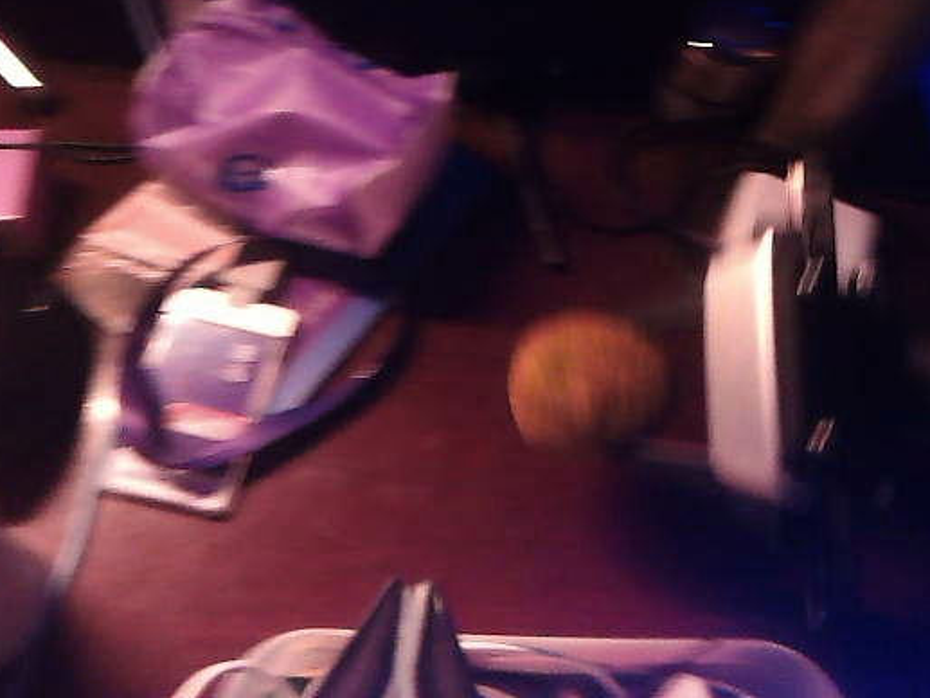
Prompt: The gripper needs to line up with the kiwi seen at column 585, row 384; what side-to-side move does that take? Round it.
Response: 4 centimeters to the right

Prompt: Which way, and how far, should the hand shift sideways to be centered on the purple bag seen at column 288, row 125? Round it.
Response: 9 centimeters to the left

